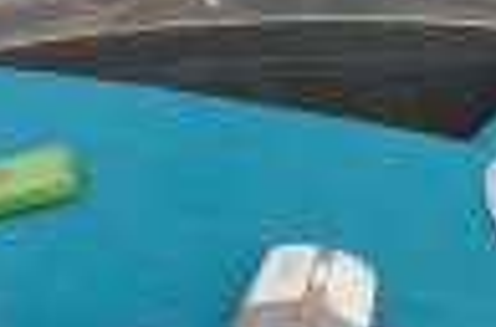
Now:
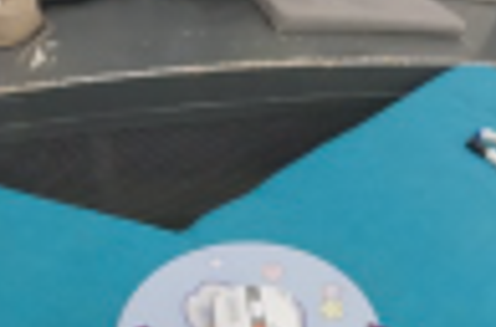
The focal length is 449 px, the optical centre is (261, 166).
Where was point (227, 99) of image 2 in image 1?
[410, 52]
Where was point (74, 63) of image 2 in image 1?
[259, 6]
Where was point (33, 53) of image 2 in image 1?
out of view
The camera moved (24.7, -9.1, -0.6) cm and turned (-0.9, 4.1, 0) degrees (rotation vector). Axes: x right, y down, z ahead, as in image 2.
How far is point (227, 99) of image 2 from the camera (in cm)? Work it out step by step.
Same point in image 1: (410, 52)
Lens distortion: too large to triangulate
Depth ≈ 70.6 cm
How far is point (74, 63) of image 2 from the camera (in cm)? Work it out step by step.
Same point in image 1: (259, 6)
Lens distortion: too large to triangulate
Depth ≈ 65.4 cm
